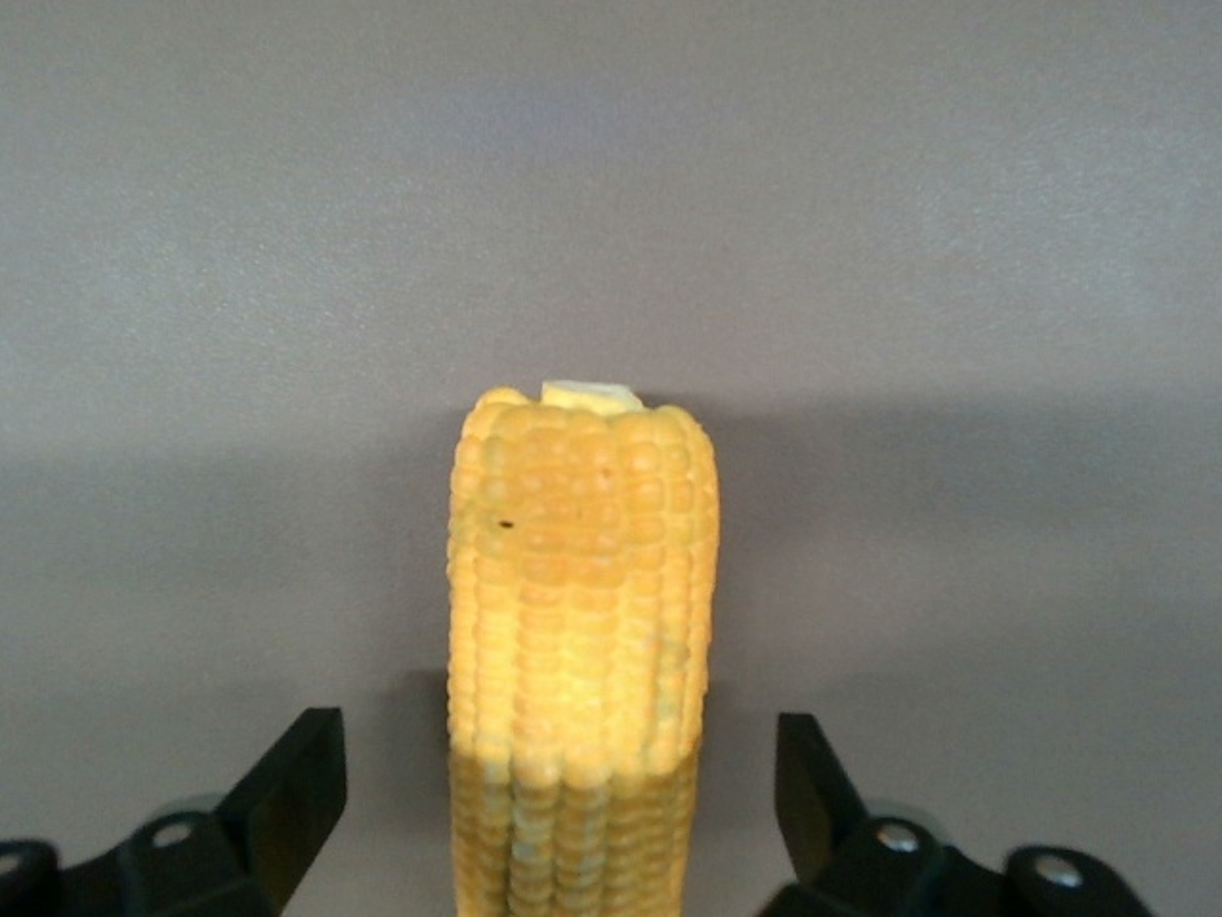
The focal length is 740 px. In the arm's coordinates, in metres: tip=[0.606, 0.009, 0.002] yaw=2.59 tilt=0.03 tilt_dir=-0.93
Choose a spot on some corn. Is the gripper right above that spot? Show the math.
Corn: at (583, 491)
Where the gripper would land: (567, 730)
Offset right in the picture ≈ 0.007 m
Offset up in the picture ≈ 0.059 m
Picture right, in the arm's axes = (cos(yaw), sin(yaw)) = (cos(2.59), sin(2.59)) = (-0.852, 0.524)
Picture up, in the arm's axes = (-sin(yaw), cos(yaw)) = (-0.524, -0.852)
Move = offset right × picture right + offset up × picture up = 0.007 × (-0.852, 0.524) + 0.059 × (-0.524, -0.852) = (-0.037, -0.047) m
Goal = tip + move = (0.606, 0.009) + (-0.037, -0.047) = (0.569, -0.038) m
Distance to move = √((-0.037)² + (-0.047)²) = 0.060 m
Lined up (within 0.02 m)? 0.060 ≥ 0.02, so no
